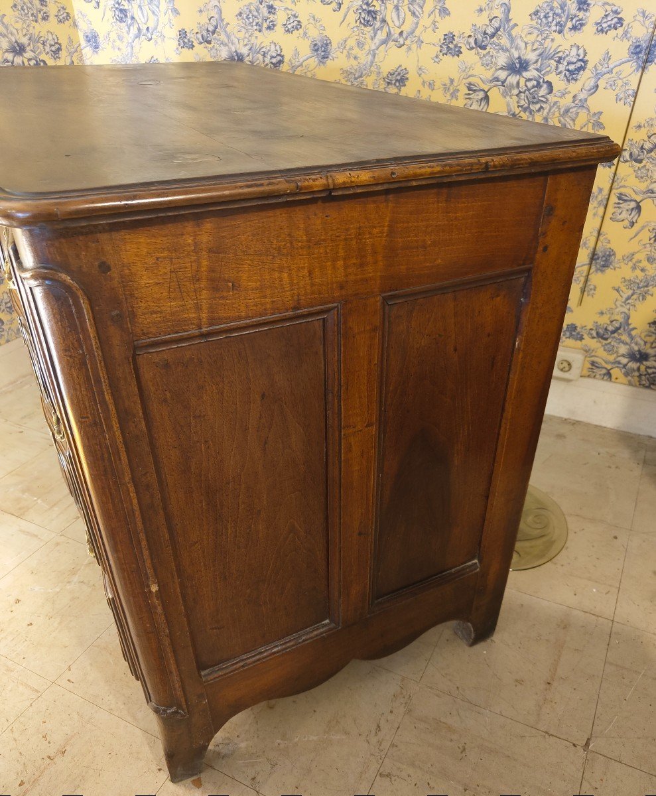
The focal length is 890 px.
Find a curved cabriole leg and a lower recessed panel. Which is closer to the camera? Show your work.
Curved cabriole leg: pixel (182, 747), depth ~ 129.5 cm
Lower recessed panel: pixel (247, 477), depth ~ 113.9 cm
Depths: 113.9 < 129.5
Closer: lower recessed panel
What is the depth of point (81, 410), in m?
0.995
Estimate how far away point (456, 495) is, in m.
1.323
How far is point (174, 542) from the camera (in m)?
1.131
